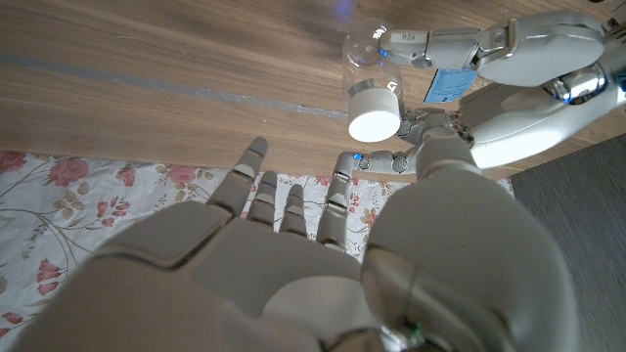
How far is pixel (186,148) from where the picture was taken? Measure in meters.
0.459 m
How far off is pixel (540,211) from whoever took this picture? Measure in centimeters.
160.8 cm
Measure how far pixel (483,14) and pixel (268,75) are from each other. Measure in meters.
0.275 m
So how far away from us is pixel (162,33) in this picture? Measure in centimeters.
24.8 cm
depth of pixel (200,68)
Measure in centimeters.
29.2 cm
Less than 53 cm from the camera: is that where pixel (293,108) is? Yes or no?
yes
